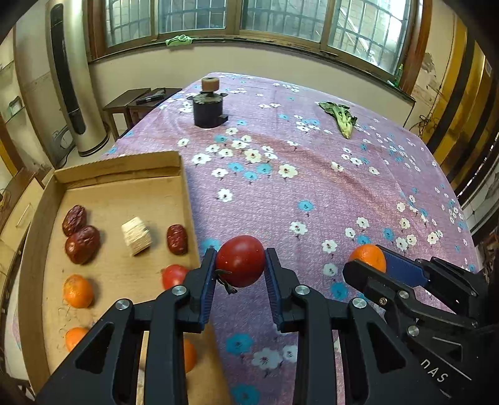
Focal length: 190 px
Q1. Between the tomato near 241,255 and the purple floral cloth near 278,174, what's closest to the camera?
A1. tomato

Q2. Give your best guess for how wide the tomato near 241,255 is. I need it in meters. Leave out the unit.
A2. 0.030

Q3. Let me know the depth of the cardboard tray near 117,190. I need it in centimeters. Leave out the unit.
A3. 22.1

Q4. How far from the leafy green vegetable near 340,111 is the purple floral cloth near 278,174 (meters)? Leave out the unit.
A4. 0.334

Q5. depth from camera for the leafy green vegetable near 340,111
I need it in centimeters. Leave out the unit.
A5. 42.3

